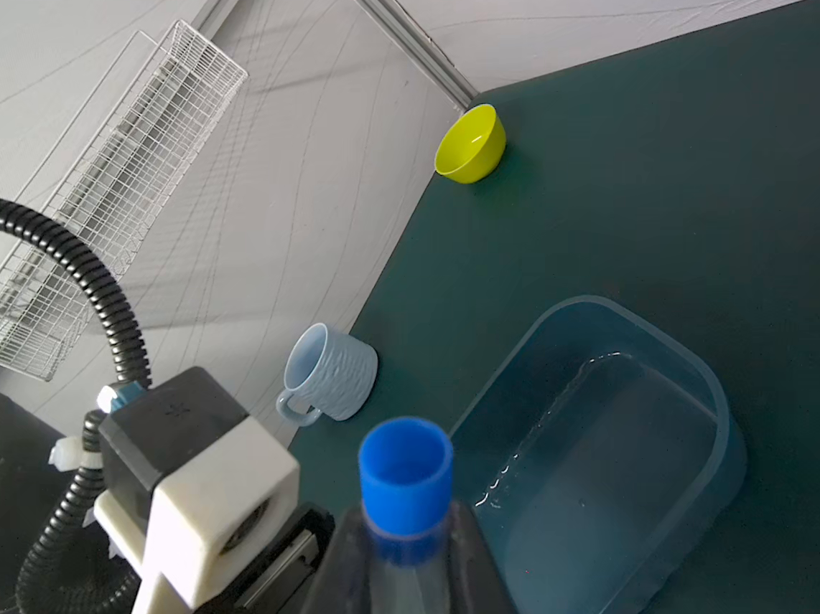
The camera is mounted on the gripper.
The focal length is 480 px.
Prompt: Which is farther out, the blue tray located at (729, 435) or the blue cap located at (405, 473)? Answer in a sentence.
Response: The more distant is the blue tray.

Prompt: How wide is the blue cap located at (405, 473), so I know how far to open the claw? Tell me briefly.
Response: 1.5 cm, roughly.

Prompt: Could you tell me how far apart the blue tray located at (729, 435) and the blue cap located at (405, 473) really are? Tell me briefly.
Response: Somewhere around 25.5 cm.

